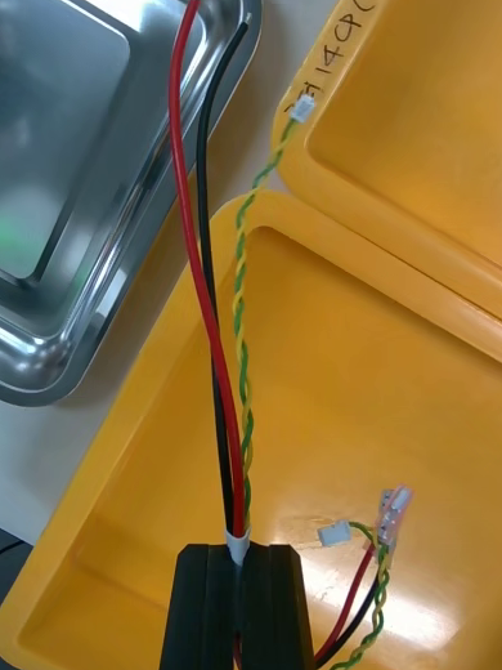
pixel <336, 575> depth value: 339 mm.
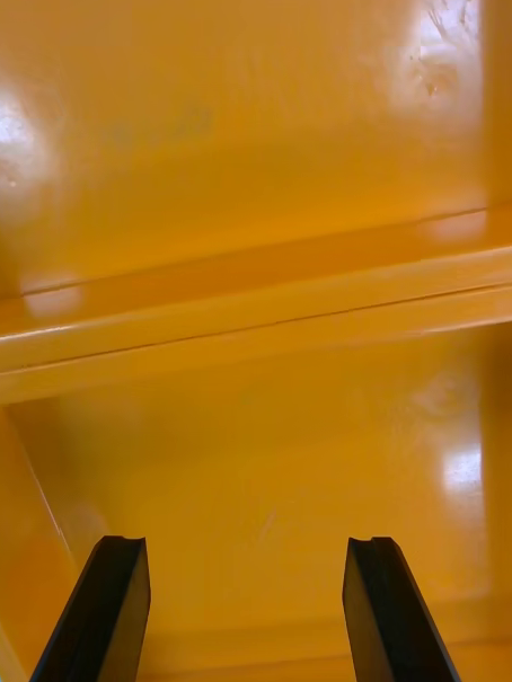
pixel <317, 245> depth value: 218 mm.
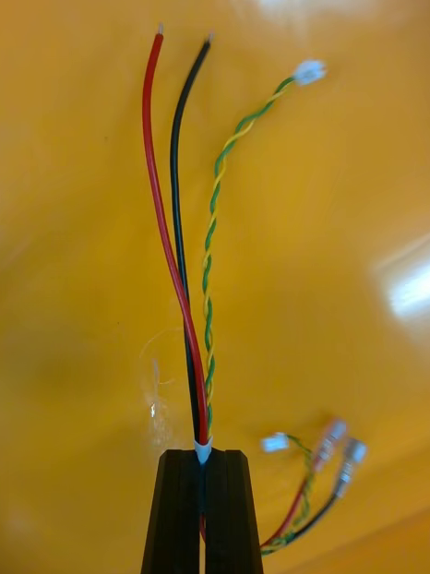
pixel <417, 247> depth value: 125 mm.
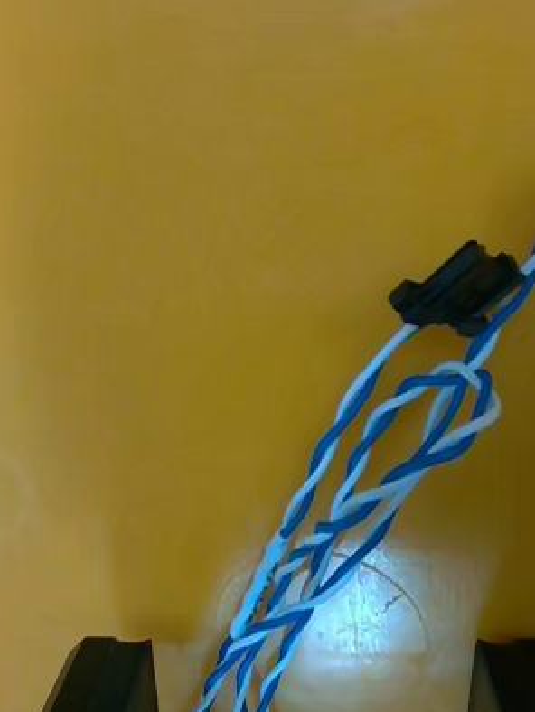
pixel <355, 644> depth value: 106 mm.
